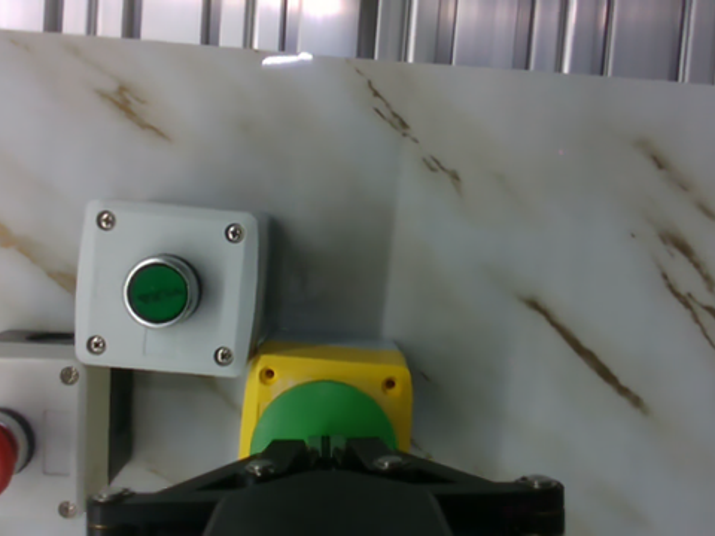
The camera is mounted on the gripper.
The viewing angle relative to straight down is 4 deg.
